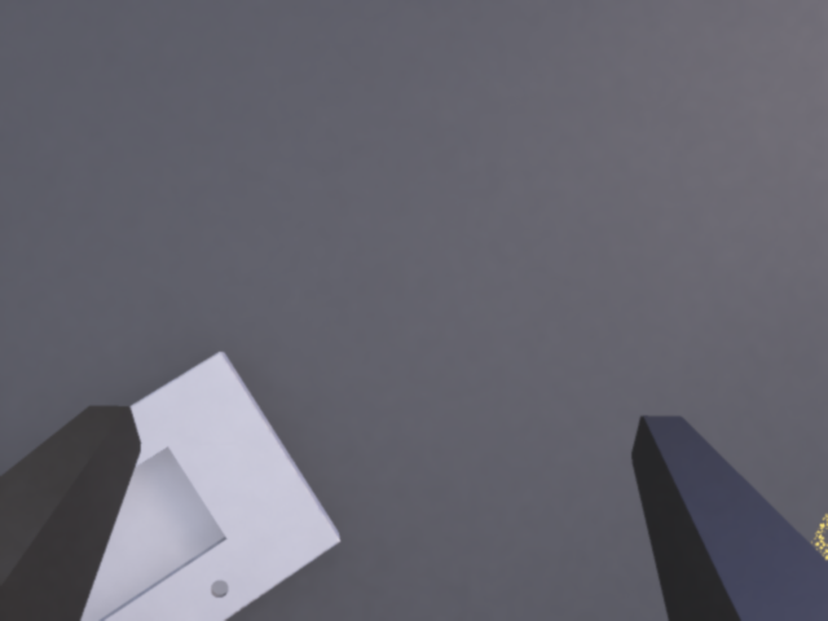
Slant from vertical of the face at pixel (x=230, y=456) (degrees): 90°
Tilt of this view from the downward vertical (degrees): 10°
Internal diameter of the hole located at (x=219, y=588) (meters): 0.005 m
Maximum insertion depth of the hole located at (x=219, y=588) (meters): 0.003 m
